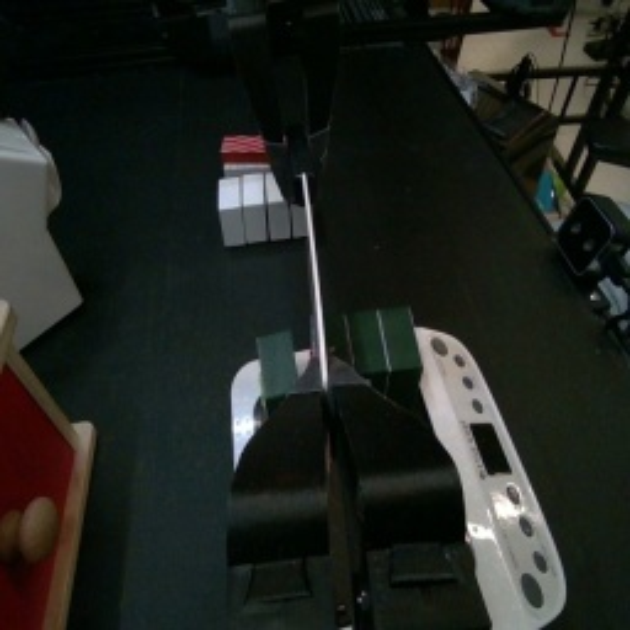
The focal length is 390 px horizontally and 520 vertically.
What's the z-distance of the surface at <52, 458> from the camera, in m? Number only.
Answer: 0.244
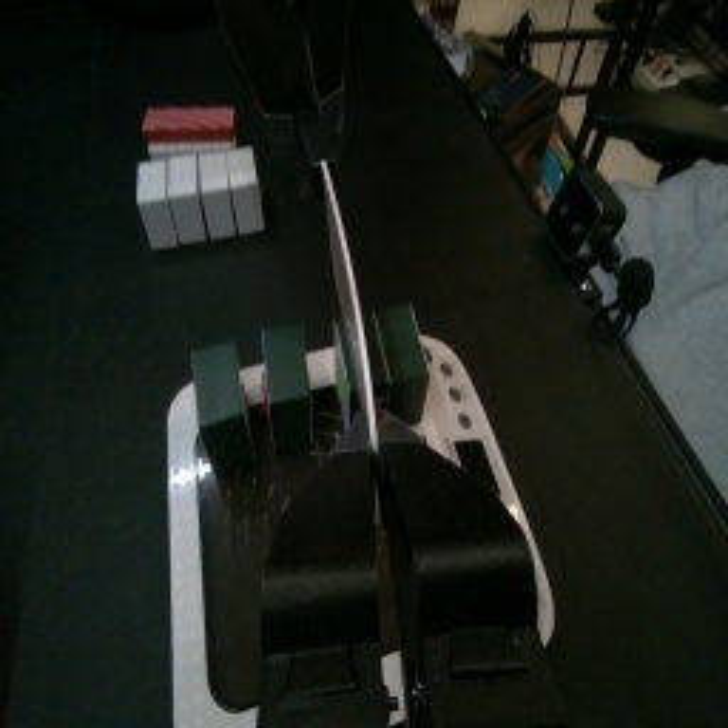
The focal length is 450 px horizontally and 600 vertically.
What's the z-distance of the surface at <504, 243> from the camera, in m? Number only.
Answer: 0.380
